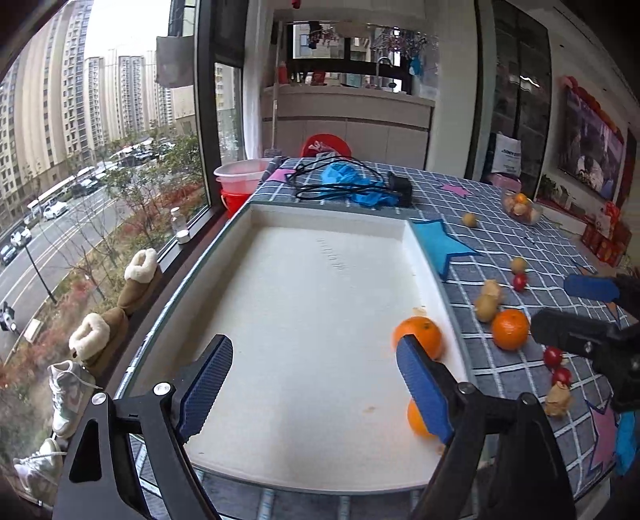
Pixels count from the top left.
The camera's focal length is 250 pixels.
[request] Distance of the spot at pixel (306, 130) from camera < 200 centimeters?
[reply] yes
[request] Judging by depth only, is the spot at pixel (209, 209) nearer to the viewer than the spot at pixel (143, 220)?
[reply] no
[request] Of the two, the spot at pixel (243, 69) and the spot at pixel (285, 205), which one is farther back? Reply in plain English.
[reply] My answer is the spot at pixel (243, 69).
